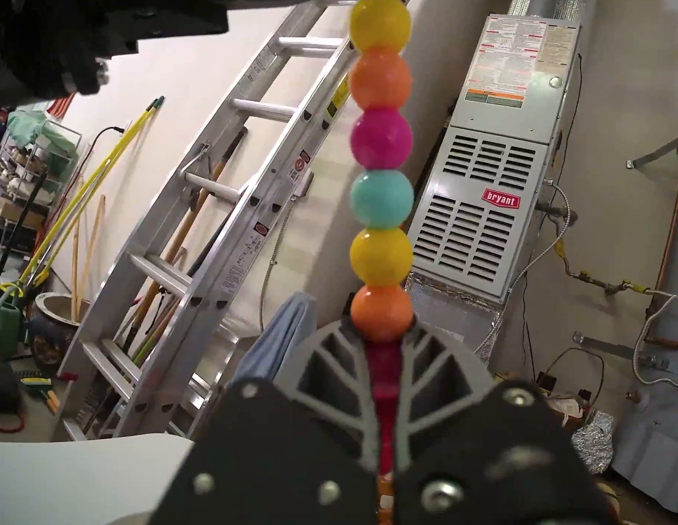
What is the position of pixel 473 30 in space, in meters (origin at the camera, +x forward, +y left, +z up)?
(1.751, -0.724, 1.272)

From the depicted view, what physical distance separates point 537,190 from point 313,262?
2.583 feet

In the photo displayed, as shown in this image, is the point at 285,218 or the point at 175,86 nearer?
the point at 285,218

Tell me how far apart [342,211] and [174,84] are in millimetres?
1356

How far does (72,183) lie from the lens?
2.212m

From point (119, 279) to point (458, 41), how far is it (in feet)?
5.943

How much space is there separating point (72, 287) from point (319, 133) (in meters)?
1.586

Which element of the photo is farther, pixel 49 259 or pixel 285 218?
pixel 49 259

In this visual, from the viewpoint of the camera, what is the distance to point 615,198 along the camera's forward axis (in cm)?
151.2

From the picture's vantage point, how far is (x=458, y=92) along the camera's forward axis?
1.847 meters

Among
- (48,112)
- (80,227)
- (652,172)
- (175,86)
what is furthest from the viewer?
(48,112)

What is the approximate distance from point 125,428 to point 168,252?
833 millimetres

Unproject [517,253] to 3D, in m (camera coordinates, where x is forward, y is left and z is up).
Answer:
(1.020, -0.525, 0.020)

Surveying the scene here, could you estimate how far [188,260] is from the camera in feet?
5.306

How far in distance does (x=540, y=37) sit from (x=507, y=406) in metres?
1.439

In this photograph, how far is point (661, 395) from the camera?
0.953 m

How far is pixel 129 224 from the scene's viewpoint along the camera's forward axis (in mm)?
1870

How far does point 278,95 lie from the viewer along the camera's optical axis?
4.692 ft

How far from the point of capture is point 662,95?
1.445m

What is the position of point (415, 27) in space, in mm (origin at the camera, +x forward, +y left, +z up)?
(1301, -292, 937)

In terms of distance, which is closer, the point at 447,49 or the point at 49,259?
the point at 447,49

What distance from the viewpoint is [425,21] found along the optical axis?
133.6 cm

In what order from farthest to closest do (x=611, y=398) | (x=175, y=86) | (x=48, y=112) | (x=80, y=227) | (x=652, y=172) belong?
(x=48, y=112)
(x=80, y=227)
(x=175, y=86)
(x=652, y=172)
(x=611, y=398)
